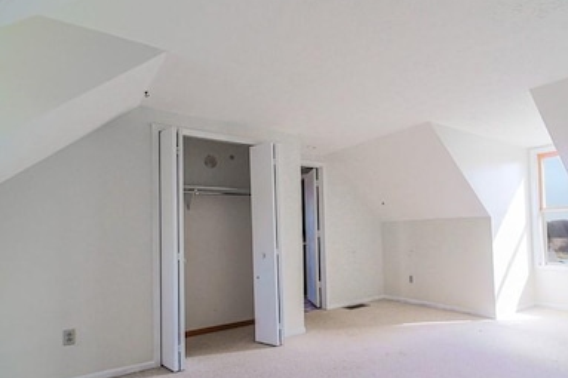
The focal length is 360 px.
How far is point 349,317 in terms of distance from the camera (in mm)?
4737

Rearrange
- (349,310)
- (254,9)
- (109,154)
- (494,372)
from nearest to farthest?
(254,9)
(494,372)
(109,154)
(349,310)

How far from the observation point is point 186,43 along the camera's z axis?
2377 millimetres

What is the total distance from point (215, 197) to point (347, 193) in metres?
2.20

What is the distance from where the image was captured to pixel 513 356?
2.94m

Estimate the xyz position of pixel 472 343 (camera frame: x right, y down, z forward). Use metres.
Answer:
(1.98, 1.62, 3.38)

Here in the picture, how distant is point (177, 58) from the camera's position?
258 centimetres

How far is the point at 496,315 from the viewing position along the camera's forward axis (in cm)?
426

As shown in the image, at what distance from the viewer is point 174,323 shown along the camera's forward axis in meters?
3.12

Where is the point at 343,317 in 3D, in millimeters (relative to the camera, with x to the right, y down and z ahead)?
(853, 1817, 4746)

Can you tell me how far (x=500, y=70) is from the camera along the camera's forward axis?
2.62 metres

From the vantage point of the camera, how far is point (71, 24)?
2.19 metres

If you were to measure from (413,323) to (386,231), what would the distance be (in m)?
2.07

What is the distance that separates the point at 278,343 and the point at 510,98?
3.30 m

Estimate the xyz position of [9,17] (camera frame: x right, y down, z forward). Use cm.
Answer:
(-84, -52, 128)

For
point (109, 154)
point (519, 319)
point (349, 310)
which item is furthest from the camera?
point (349, 310)

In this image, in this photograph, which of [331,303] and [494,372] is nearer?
[494,372]

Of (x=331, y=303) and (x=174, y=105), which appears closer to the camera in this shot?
(x=174, y=105)

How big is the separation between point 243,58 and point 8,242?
2.20 m

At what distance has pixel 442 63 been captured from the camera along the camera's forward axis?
99.9 inches

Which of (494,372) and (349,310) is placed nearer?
(494,372)

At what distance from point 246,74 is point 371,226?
402 centimetres

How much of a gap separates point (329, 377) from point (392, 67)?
2.46 metres
